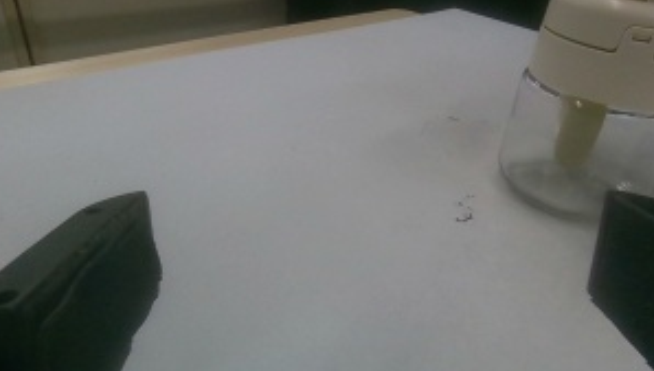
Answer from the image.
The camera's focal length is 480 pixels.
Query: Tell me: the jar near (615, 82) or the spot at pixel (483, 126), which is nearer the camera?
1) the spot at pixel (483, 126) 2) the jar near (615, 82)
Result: 2
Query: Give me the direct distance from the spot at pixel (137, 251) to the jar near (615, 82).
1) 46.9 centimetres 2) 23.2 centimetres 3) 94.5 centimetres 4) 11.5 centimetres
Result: 2
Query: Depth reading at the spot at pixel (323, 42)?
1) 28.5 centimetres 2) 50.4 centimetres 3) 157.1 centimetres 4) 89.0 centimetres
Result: 2
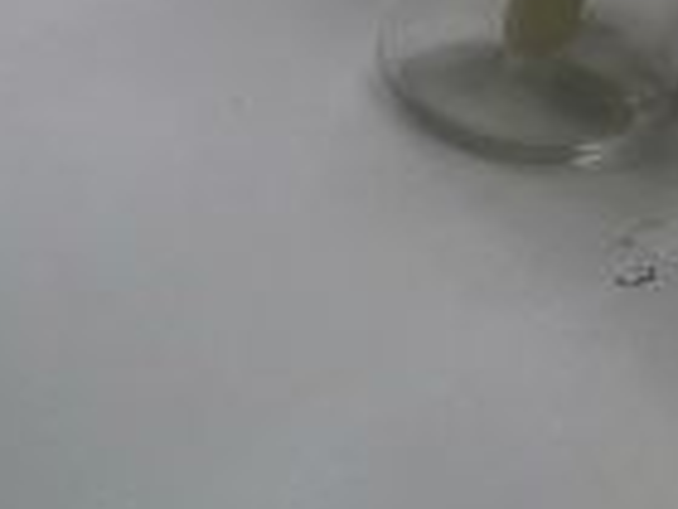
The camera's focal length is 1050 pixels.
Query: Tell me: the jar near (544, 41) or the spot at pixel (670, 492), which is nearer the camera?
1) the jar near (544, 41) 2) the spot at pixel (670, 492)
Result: 2
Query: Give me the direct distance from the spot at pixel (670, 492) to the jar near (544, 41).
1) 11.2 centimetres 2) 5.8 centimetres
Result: 1
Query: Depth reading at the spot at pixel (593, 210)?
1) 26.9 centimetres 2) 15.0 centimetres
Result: 1
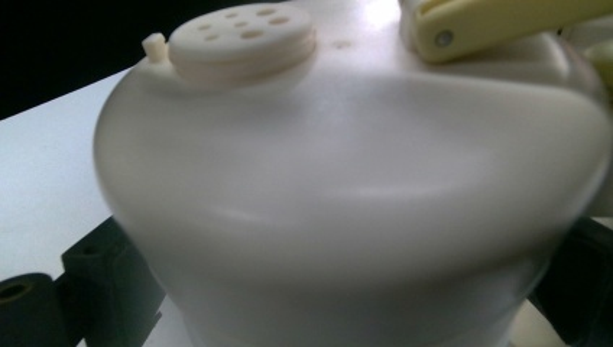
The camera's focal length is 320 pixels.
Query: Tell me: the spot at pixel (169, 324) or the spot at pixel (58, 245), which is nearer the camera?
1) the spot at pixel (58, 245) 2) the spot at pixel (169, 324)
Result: 2
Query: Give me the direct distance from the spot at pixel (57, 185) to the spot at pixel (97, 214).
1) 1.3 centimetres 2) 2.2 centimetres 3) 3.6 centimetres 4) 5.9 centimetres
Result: 4
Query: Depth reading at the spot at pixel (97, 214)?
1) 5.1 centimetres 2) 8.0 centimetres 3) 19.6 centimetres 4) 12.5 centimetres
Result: 3
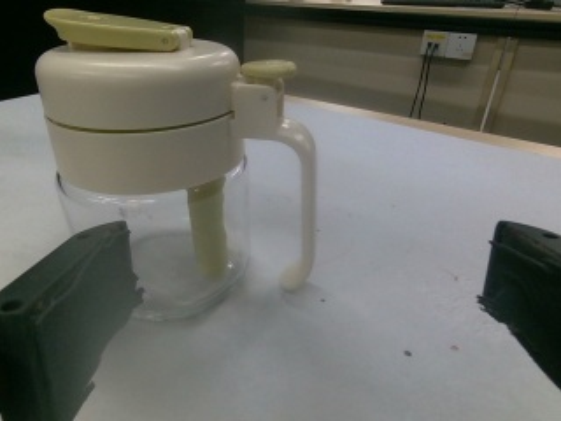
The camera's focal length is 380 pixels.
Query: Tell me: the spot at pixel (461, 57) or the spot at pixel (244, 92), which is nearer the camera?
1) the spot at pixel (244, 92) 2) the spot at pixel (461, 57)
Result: 1
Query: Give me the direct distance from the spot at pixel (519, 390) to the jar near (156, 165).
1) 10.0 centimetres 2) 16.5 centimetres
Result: 2
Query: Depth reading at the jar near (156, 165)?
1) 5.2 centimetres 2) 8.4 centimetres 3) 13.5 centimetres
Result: 3
